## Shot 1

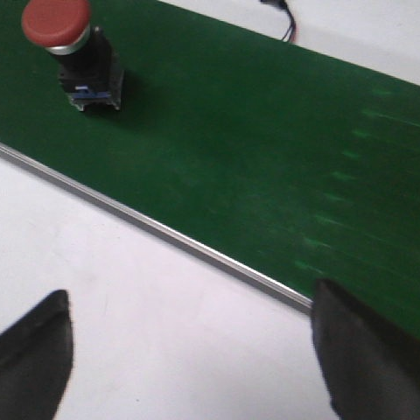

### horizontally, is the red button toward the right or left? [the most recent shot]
left

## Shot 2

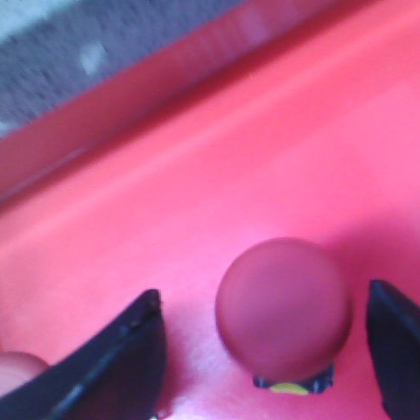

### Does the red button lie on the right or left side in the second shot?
right

